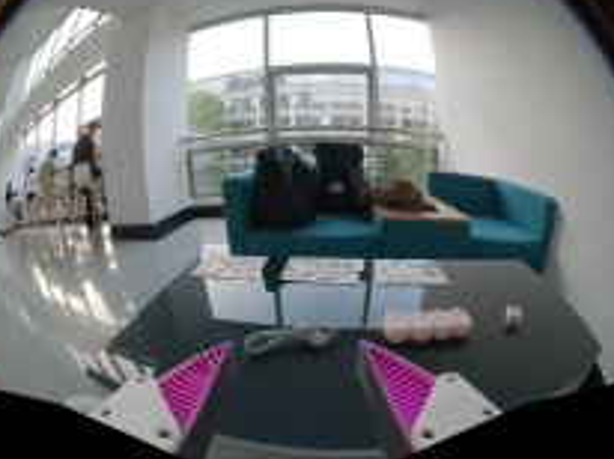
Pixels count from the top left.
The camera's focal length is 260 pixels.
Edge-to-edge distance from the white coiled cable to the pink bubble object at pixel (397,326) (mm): 89 millimetres
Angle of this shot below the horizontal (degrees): 18°
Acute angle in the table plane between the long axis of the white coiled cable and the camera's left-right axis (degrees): 9°
